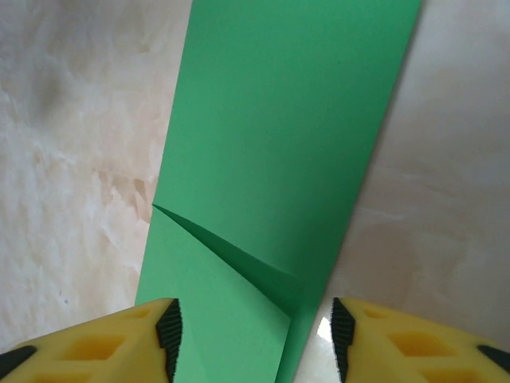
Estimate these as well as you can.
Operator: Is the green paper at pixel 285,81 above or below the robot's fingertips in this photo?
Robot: above
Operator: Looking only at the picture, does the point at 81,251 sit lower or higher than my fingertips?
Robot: higher
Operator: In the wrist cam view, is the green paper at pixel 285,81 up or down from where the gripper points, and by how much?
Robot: up by 6.0 centimetres
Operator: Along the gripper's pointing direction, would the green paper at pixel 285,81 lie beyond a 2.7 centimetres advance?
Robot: yes
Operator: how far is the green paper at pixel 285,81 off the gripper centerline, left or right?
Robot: right by 1.0 centimetres
